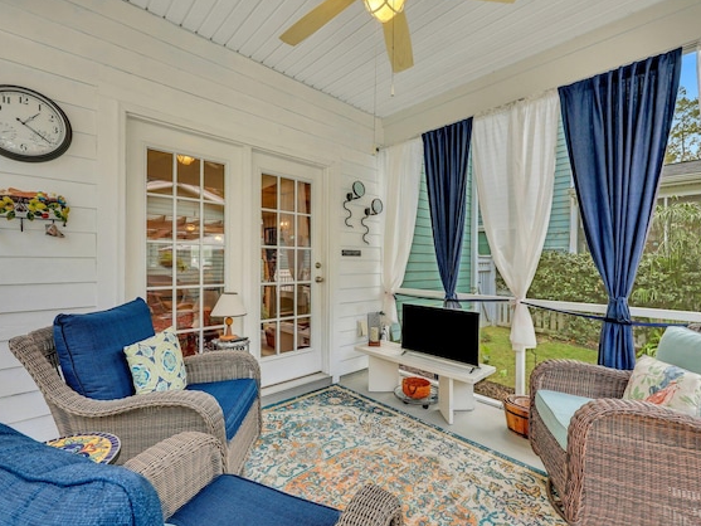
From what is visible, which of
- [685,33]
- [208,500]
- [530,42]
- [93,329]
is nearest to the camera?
[208,500]

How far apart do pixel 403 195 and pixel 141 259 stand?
2.58 metres

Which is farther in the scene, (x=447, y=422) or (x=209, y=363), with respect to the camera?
(x=447, y=422)

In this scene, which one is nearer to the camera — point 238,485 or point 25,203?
point 238,485

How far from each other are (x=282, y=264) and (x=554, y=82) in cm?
278

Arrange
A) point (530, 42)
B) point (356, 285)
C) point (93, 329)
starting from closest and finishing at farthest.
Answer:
point (93, 329) → point (530, 42) → point (356, 285)

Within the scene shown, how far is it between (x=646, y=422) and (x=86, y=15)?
3724mm

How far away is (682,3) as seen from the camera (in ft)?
6.68

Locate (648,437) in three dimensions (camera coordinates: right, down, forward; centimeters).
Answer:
(120, 70, 131)

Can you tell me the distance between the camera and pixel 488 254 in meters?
3.13

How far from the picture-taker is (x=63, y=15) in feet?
6.74

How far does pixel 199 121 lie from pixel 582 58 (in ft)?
9.68

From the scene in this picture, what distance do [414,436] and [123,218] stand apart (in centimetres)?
255

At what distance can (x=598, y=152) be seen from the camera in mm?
2290

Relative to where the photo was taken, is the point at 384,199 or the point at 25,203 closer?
the point at 25,203

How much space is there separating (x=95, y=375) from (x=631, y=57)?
3.72 metres

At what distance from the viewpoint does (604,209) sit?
7.41 ft

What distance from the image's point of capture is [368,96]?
3.48m

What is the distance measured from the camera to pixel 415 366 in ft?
9.11

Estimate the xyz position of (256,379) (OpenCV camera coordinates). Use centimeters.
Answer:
(-61, 75, 214)

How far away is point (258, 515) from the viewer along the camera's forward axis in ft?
3.38

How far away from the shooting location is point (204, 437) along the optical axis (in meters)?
1.22

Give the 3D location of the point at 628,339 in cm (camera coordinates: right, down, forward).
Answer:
(182, 50, 214)
